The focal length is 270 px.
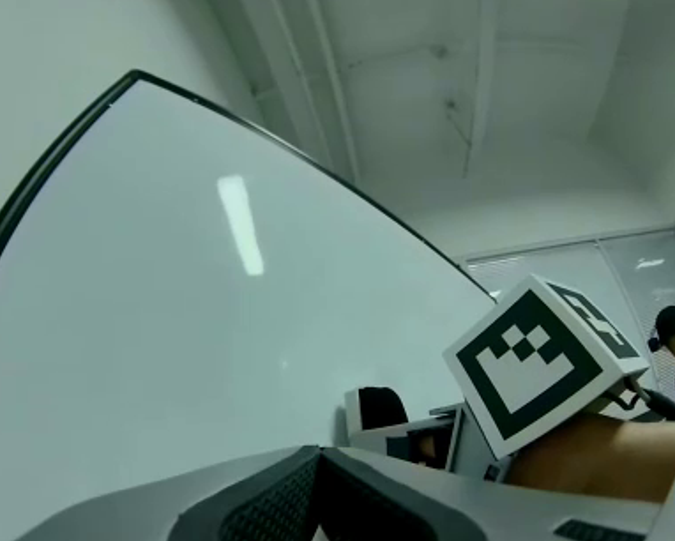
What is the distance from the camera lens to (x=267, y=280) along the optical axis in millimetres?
249

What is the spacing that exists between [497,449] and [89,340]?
0.231m

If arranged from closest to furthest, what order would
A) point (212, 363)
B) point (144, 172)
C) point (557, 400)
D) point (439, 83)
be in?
point (557, 400)
point (212, 363)
point (144, 172)
point (439, 83)

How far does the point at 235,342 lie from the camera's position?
0.194 m

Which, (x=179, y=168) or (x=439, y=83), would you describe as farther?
(x=439, y=83)

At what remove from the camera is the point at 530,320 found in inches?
4.27

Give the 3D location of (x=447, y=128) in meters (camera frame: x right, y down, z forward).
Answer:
(0.998, -1.307, 2.281)

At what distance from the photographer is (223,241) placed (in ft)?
0.774

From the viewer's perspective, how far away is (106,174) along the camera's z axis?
18.3 cm

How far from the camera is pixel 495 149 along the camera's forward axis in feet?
7.951

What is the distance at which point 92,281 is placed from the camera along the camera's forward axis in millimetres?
140

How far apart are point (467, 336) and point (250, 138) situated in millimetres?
361

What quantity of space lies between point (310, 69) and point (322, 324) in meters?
2.074

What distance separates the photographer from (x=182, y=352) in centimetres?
16.2

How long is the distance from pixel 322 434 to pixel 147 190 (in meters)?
0.267

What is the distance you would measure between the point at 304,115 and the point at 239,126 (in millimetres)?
1713

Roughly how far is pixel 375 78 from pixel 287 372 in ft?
7.628

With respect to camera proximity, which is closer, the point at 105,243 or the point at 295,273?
the point at 105,243

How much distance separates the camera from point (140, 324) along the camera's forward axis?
0.151 m

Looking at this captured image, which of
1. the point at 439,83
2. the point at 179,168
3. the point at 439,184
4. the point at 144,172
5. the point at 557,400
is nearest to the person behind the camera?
the point at 557,400

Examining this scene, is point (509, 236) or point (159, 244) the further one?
point (509, 236)

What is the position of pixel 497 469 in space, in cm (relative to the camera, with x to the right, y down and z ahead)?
(7.5, 8.6, 9.1)

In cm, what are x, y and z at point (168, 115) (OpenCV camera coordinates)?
(-19.2, -19.1, 26.7)
